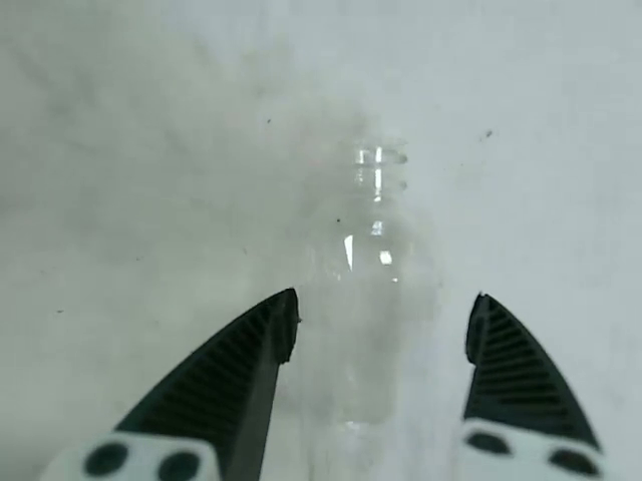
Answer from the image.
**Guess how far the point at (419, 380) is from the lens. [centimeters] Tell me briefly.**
The point at (419, 380) has a depth from the camera of 16.7 centimeters.

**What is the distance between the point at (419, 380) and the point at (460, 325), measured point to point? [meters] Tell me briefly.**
The distance separating the point at (419, 380) and the point at (460, 325) is roughly 0.027 meters.

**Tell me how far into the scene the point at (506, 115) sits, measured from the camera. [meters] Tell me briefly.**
The distance from the camera to the point at (506, 115) is 0.133 meters.

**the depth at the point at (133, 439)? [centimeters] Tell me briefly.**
The depth of the point at (133, 439) is 7.5 centimeters.

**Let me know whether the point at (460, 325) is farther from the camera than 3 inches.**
yes

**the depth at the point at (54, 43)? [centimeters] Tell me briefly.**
Seen from the camera, the point at (54, 43) lies at a depth of 12.7 centimeters.

